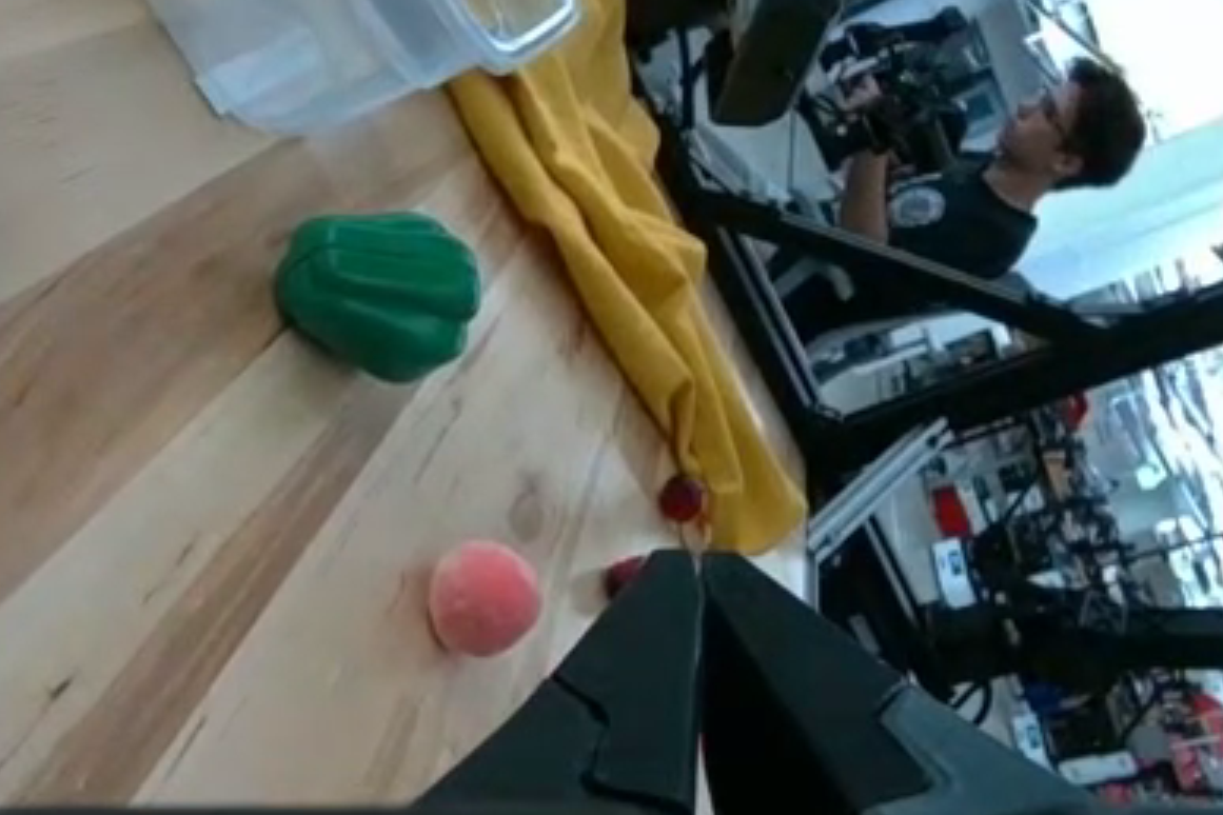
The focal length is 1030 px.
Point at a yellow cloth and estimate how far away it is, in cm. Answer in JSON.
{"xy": [560, 127], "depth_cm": 50.3}
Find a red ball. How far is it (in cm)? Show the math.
Location: (481, 592)
Edge pixels: (485, 541), (485, 655)
Span in pixels = 655 - 541 = 114 px
True span ≈ 3.4 cm
Distance from the camera = focal length × true span / span in pixels = 1030 × 3.4 / 114 = 30.7 cm
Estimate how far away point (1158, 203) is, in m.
3.827
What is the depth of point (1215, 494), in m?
3.771
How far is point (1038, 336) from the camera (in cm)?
75.4
